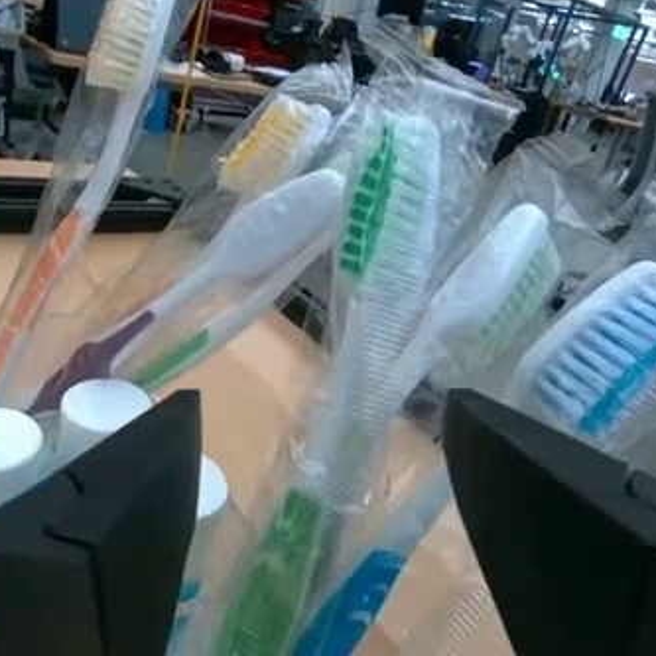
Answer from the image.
(1) Is the brush at <593, 367> less than 1.1 inches from the gripper's fingertips?
Solution: No
(2) The toothbrush at <278, 223> within 3.9 inches of the fingers' ends?
Solution: Yes
